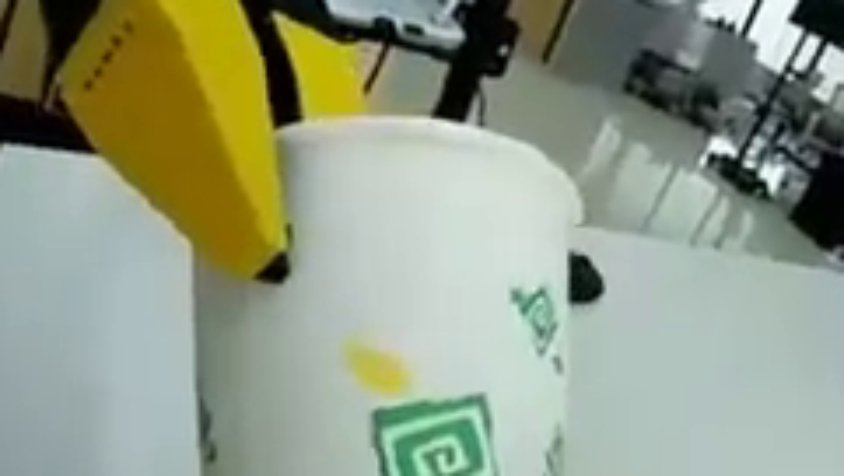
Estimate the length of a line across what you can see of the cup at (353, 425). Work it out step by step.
Physical span: about 5.4 cm
Opposite edges: (202, 418), (562, 436)
Apparent span = sqrt((562 - 202)^2 + (436 - 418)^2) = 360 px
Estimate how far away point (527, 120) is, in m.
3.882
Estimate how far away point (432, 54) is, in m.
0.596
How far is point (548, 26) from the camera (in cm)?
495.1
